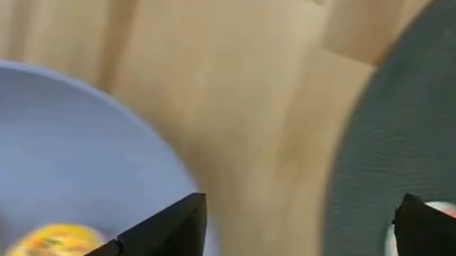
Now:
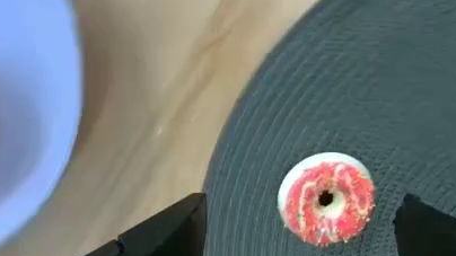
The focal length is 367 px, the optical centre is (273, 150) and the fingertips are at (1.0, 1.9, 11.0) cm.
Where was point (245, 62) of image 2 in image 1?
[320, 159]
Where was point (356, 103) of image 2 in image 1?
[425, 155]
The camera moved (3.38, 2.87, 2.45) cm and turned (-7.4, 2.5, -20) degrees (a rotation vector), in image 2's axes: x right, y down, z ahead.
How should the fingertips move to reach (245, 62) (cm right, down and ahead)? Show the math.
In image 1: (320, 159)
Lens distortion: small
Corrected for the turn = (320, 159) rotated by (7.4, -2.5, 20) degrees = (306, 125)
Parallax in y = 125 − 62 = 63 px
Pixels from centre = 125 − 150 = -25 px
Depth = (focal length × move down − pixels from centre × move ahead) / parallax = (367 × 2.87 − (-25) × 2.45) / 63 = (1053.29 − (-61.25)) / 63 = 1114.54 / 63 = 17.7 cm
Right of the camera = (x − centre x) × depth / focal length = (245 − 273) × 17.7 / 367 = -1.4 cm
Down from the camera = (y − centre y) × depth / focal length = (62 − 150) × 17.7 / 367 = -4.2 cm
From the fingertips = (right, down, depth) − fingertips = (-1.4, -4.2, 17.7) − (1.0, 1.9, 11.0) = (-2.4, -6.1, 6.7) cm
Is that point where the fingertips would close? no
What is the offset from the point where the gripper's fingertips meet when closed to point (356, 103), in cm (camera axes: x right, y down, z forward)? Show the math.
In image 1: (425, 155)
Lens distortion: small
Corrected for the turn = (425, 155) rotated by (7.4, -2.5, 20) degrees = (404, 157)
Parallax in y = 157 − 103 = 54 px
Pixels from centre = 157 − 150 = 7 px
Depth = (focal length × move down − pixels from centre × move ahead) / parallax = (367 × 2.87 − 7 × 2.45) / 54 = (1053.29 − 17.15) / 54 = 1036.14 / 54 = 19.2 cm
Right of the camera = (x − centre x) × depth / focal length = (356 − 273) × 19.2 / 367 = 4.3 cm
Down from the camera = (y − centre y) × depth / focal length = (103 − 150) × 19.2 / 367 = -2.5 cm
From the fingertips = (right, down, depth) − fingertips = (4.3, -2.5, 19.2) − (1.0, 1.9, 11.0) = (3.3, -4.4, 8.2) cm
Is that point where the fingertips would close? no
